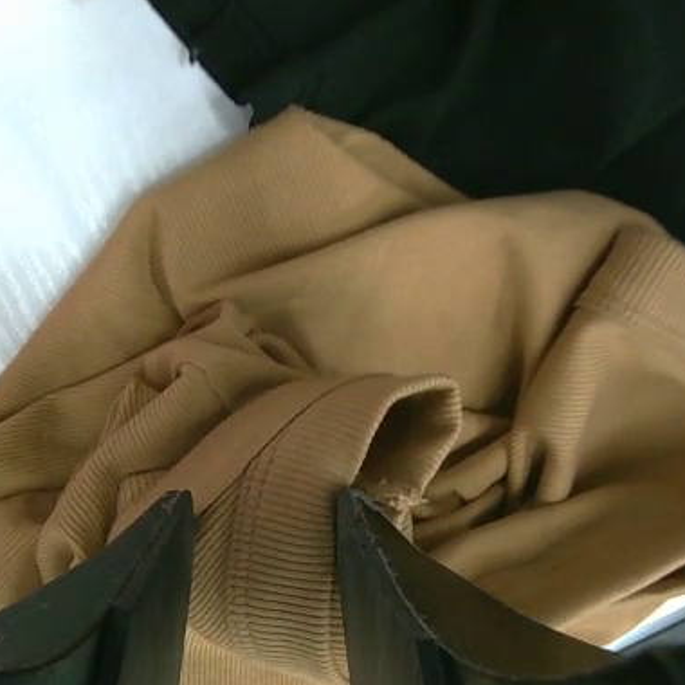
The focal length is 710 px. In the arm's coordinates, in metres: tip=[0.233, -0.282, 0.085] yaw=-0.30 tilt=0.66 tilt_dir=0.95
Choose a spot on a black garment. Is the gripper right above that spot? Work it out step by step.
Black garment: pixel (667, 98)
Where the gripper would land: (262, 506)
Gap right in the image ~ 0.124 m
Gap up in the image ~ 0.091 m
Image right, in the arm's axes = (cos(yaw), sin(yaw)) = (cos(-0.30), sin(-0.30)) = (0.955, -0.296)
Image up, in the arm's axes = (-sin(yaw), cos(yaw)) = (0.296, 0.955)
Move = gap right * image right + gap up * image up = 0.124 * (0.955, -0.296) + 0.091 * (0.296, 0.955) = (0.145, 0.050) m
Target = tip + move = (0.233, -0.282) + (0.145, 0.050) = (0.378, -0.232) m
Distance to move = sqrt(0.145**2 + 0.050**2) = 0.153 m
Lined up (within 0.02 m)? 0.153 >= 0.02, so no
